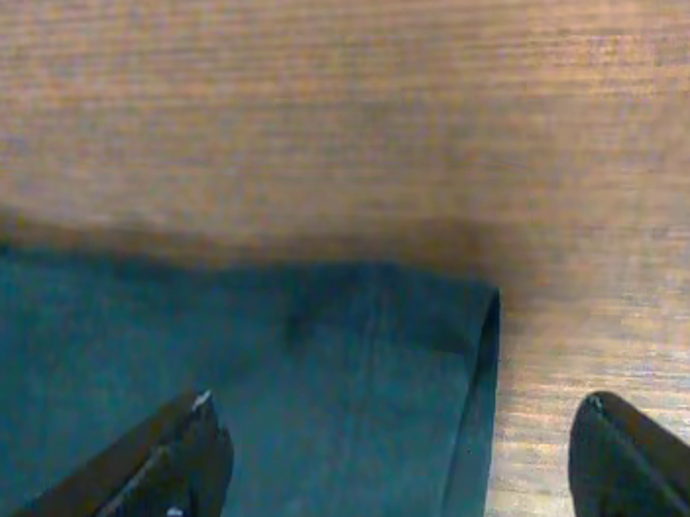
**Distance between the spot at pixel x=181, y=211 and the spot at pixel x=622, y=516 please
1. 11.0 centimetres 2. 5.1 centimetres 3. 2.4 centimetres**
1

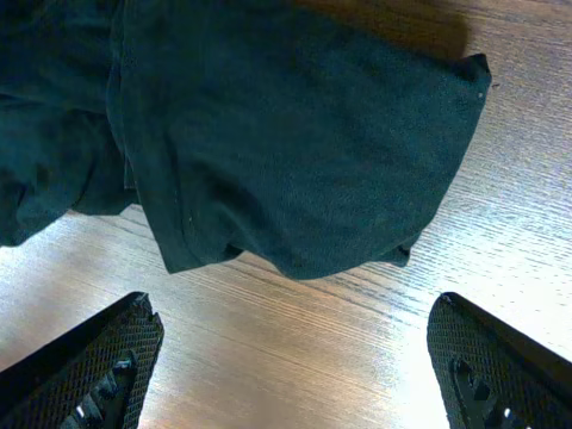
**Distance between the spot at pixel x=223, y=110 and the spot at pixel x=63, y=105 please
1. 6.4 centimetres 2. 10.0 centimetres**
2

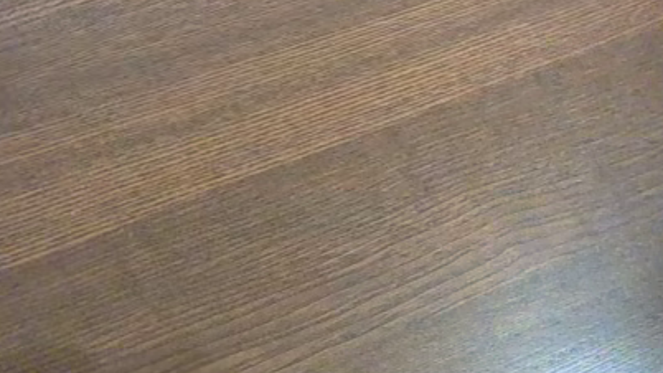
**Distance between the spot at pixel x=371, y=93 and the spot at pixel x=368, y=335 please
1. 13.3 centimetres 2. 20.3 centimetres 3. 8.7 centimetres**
1

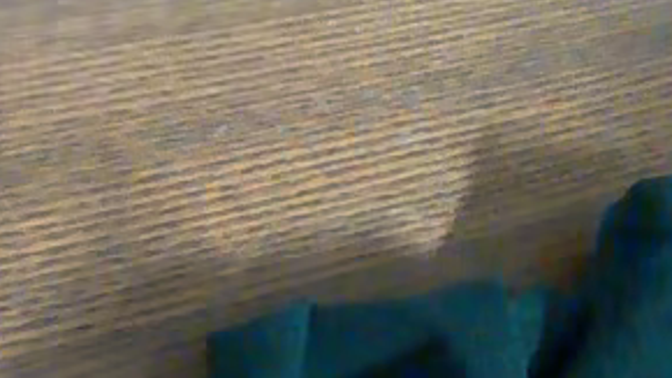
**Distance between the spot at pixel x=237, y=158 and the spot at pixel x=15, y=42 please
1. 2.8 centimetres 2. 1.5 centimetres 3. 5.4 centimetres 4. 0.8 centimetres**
3

